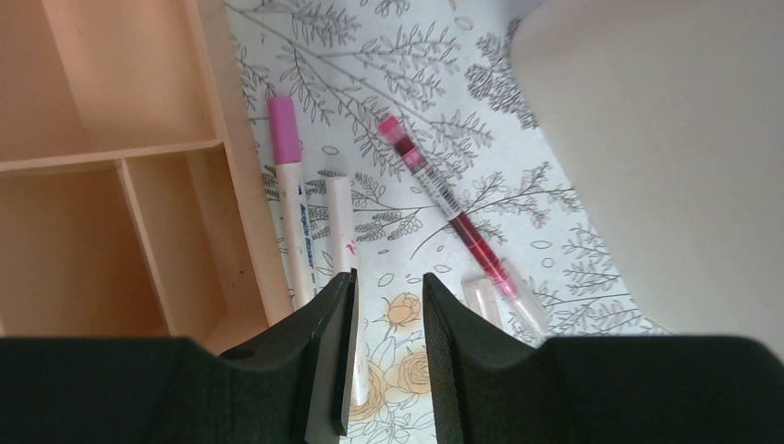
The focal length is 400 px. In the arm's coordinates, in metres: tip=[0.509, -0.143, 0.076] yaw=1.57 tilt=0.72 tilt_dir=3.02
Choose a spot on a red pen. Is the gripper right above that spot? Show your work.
Red pen: pixel (513, 287)
Going straight down, the gripper lands at: (377, 243)
Offset right in the picture ≈ 0.071 m
Offset up in the picture ≈ -0.023 m
Picture right, in the arm's axes = (cos(yaw), sin(yaw)) = (cos(1.57), sin(1.57)) = (0.001, 1.000)
Picture up, in the arm's axes = (-sin(yaw), cos(yaw)) = (-1.000, 0.001)
Move = offset right × picture right + offset up × picture up = 0.071 × (0.001, 1.000) + (-0.023) × (-1.000, 0.001) = (0.023, 0.071) m
New position = tip + move = (0.509, -0.143) + (0.023, 0.071) = (0.532, -0.072) m
Length of the move = √(0.023² + 0.071²) = 0.075 m
Lined up (within 0.02 m)? 0.075 ≥ 0.02, so no
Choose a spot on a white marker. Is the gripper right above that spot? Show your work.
White marker: pixel (281, 105)
Going straight down, the gripper lands at: (377, 243)
Offset right in the picture ≈ -0.045 m
Offset up in the picture ≈ 0.068 m
Picture right, in the arm's axes = (cos(yaw), sin(yaw)) = (cos(1.57), sin(1.57)) = (0.001, 1.000)
Picture up, in the arm's axes = (-sin(yaw), cos(yaw)) = (-1.000, 0.001)
Move = offset right × picture right + offset up × picture up = -0.045 × (0.001, 1.000) + 0.068 × (-1.000, 0.001) = (-0.068, -0.045) m
New position = tip + move = (0.509, -0.143) + (-0.068, -0.045) = (0.441, -0.188) m
Length of the move = √((-0.068)² + (-0.045)²) = 0.082 m
Lined up (within 0.02 m)? 0.082 ≥ 0.02, so no
